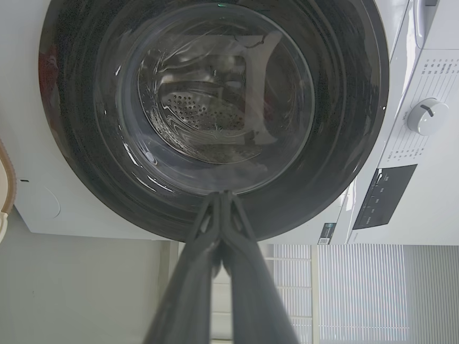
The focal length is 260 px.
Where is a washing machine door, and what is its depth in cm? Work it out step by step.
Pixel: (89, 158)
Edges: (48, 120), (382, 120)
Size in pixels = 382 - 48 = 334 px
Real size ≈ 49.0 cm
Distance = focal length × real size / size in pixels = 260 × 49.0 / 334 = 38.1 cm
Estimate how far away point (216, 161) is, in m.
0.503
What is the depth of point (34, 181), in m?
0.522
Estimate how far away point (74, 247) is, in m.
0.833
